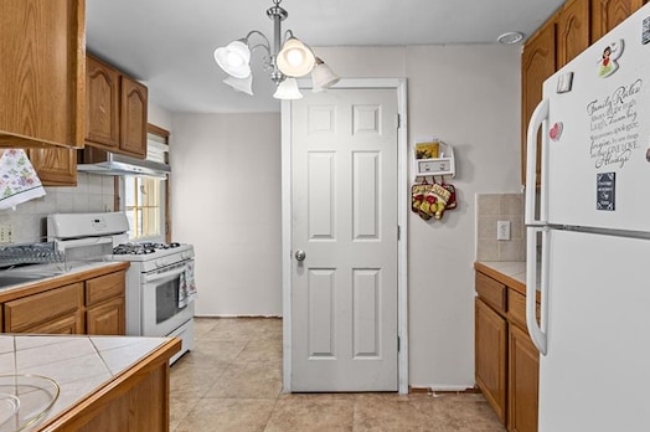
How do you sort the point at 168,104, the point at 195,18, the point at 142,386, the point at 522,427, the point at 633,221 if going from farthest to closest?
1. the point at 168,104
2. the point at 195,18
3. the point at 522,427
4. the point at 142,386
5. the point at 633,221

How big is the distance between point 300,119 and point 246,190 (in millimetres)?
2143

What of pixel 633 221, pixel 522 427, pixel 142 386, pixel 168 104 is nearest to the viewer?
pixel 633 221

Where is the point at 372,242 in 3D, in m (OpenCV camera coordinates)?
(0.33, 0.18, 2.75)

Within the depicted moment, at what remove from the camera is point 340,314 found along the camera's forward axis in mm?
2777

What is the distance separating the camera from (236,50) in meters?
1.75

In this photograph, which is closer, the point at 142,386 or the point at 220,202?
the point at 142,386

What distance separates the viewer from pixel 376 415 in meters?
2.45

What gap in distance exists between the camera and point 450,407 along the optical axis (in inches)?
98.4

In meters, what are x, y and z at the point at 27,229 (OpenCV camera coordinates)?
(-1.99, 0.09, 2.87)

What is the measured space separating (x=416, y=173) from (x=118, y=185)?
281 centimetres

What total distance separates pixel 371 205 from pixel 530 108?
116cm

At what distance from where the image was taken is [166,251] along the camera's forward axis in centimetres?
334

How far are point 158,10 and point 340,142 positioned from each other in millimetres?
1292

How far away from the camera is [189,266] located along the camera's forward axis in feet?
12.1

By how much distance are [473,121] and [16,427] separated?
265cm

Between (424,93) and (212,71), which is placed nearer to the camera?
(424,93)

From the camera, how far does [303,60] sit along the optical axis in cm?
169

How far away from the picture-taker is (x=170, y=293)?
11.1ft

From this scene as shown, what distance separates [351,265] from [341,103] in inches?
43.0

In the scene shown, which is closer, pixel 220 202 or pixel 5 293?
pixel 5 293

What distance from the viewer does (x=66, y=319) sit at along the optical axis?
244 cm

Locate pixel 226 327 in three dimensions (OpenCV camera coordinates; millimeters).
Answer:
(-1039, 1178, 4425)
